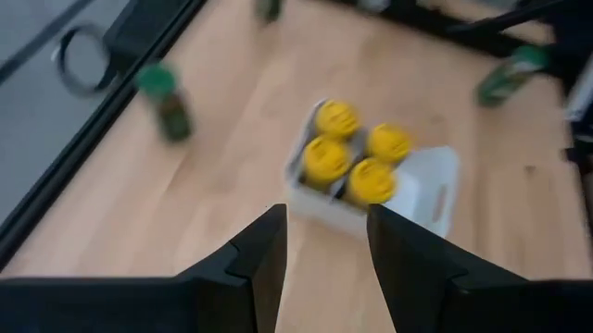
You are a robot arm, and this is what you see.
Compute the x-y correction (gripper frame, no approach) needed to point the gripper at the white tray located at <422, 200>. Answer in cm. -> 16.1 cm to the right, then 12.6 cm down.
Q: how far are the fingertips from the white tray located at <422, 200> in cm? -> 34.7 cm.
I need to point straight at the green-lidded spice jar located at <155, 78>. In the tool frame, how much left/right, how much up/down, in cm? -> 17.2 cm to the left, then 3.8 cm up.
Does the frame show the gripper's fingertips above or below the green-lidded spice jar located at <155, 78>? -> Below.
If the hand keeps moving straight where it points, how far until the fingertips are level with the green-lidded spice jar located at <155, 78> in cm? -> 25.2 cm.
